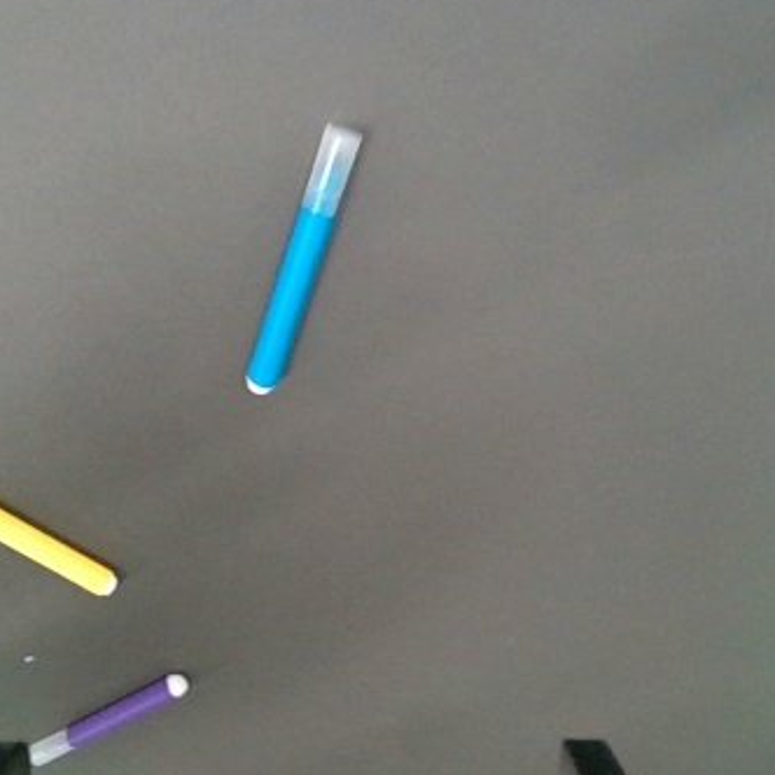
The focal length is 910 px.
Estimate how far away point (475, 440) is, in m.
0.477
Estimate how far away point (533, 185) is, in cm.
39.5
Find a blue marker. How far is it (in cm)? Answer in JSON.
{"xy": [339, 141], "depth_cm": 37.9}
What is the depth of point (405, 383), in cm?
45.5
